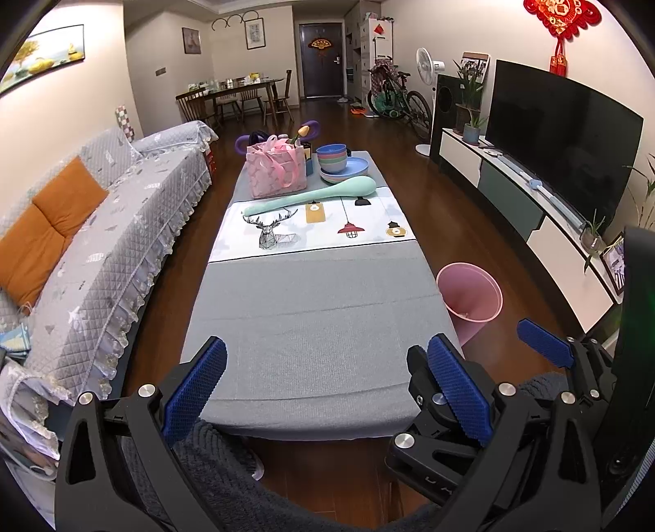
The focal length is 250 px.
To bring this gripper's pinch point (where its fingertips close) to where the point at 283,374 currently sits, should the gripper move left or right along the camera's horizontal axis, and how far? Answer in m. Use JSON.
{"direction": "left", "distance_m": 0.082}

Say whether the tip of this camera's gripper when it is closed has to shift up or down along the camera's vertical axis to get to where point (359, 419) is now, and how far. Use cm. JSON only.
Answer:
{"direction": "down", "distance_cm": 22.6}

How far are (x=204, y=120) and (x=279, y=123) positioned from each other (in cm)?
116.8

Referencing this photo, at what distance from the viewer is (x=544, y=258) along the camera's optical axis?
0.90 metres

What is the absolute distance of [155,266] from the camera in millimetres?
1078

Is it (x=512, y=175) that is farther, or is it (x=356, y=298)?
(x=512, y=175)

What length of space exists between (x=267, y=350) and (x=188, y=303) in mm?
781

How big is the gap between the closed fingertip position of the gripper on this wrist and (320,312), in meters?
0.41

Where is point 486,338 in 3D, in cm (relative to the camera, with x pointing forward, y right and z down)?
(87.8, 66.7, 30.0)

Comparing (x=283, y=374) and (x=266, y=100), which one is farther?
(x=266, y=100)

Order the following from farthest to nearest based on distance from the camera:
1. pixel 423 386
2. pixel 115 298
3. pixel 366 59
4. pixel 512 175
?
pixel 366 59 → pixel 512 175 → pixel 115 298 → pixel 423 386

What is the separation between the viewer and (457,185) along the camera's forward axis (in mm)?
1770

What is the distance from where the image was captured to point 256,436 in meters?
0.39

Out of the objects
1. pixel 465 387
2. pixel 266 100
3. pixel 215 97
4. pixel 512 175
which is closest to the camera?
pixel 465 387

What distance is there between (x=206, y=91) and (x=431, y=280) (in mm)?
3876

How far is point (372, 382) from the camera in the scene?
420 millimetres

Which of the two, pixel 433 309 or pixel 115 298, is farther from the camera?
pixel 115 298

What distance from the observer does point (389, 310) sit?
0.53 m

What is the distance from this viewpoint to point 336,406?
39.2 cm

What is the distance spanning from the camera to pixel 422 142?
2.52 metres

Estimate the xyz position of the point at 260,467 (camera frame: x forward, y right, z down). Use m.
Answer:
(0.572, -0.208, 0.618)

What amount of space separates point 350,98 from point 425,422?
20.294 feet

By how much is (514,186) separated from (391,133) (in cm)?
213.7

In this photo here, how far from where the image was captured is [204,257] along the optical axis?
127.0 centimetres

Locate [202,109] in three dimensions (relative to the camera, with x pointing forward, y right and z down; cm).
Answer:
(281.4, -183.7, -229.8)

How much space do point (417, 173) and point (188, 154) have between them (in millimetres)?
1800

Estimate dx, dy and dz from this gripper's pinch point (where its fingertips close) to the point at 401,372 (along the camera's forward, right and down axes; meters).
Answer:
(0.298, 0.139, 0.163)
